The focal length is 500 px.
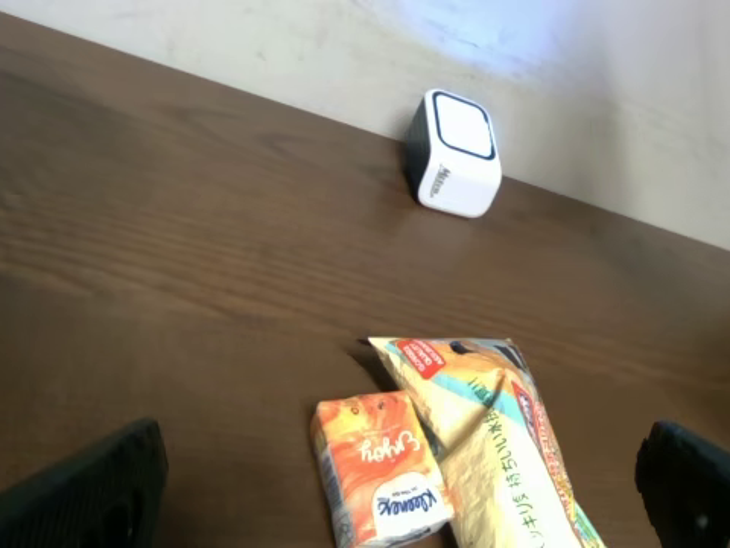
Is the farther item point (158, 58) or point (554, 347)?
point (158, 58)

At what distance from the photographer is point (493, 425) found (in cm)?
24.0

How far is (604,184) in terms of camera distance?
693 millimetres

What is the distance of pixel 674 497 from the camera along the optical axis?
0.249 feet

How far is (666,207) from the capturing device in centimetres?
73.4

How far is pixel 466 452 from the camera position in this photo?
0.241 m

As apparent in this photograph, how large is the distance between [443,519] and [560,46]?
0.539 m

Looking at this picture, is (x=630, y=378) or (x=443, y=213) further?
(x=443, y=213)

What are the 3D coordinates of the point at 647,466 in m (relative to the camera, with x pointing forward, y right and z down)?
(0.085, 0.051, 0.035)

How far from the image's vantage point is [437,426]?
0.836 ft

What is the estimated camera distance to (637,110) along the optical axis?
62.2cm

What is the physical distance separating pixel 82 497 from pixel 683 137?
790 mm

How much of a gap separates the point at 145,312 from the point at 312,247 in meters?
0.140

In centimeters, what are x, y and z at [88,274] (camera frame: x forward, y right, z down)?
(29.6, -15.9, 0.0)

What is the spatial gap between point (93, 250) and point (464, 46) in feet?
1.437

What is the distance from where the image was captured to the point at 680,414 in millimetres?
414

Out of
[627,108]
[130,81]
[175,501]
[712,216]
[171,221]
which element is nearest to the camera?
[175,501]

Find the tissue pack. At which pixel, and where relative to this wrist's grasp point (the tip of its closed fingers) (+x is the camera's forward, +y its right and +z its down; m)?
(376, 468), offset (0.144, 0.000, 0.060)
